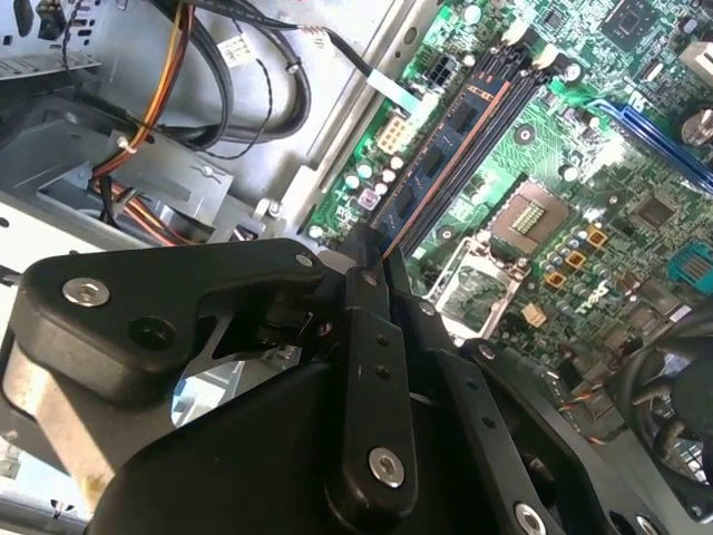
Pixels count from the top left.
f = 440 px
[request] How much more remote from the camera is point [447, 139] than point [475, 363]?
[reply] Close to 14.0 cm.
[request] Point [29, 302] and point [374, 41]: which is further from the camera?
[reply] That would be point [374, 41].
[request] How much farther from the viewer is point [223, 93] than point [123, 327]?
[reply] Depth difference is 15.8 cm.
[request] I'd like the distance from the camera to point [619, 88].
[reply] It's 24.4 cm away.
